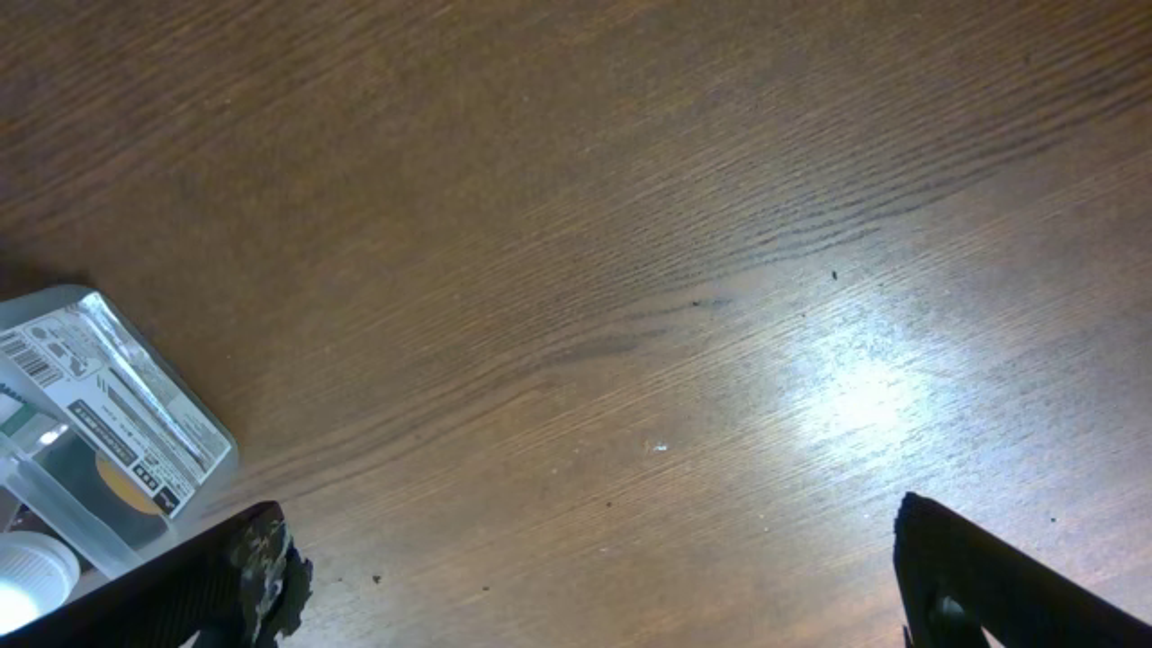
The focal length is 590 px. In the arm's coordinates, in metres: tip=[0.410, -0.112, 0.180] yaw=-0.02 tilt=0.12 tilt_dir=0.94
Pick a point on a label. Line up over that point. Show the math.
Label: at (74, 350)
Going straight down, the gripper lands at: (545, 265)
Gap right in the picture ≈ -0.188 m
Gap up in the picture ≈ -0.022 m
Picture right, in the arm's axes = (cos(yaw), sin(yaw)) = (cos(-0.02), sin(-0.02)) = (1.000, -0.020)
Picture up, in the arm's axes = (-sin(yaw), cos(yaw)) = (0.020, 1.000)
Move = gap right × picture right + gap up × picture up = -0.188 × (1.000, -0.020) + (-0.022) × (0.020, 1.000) = (-0.188, -0.018) m
Goal = tip + move = (0.410, -0.112) + (-0.188, -0.018) = (0.222, -0.130) m
Length of the move = √((-0.188)² + (-0.018)²) = 0.189 m
Lined up before the move (within 0.02 m)? 0.189 ≥ 0.02, so no
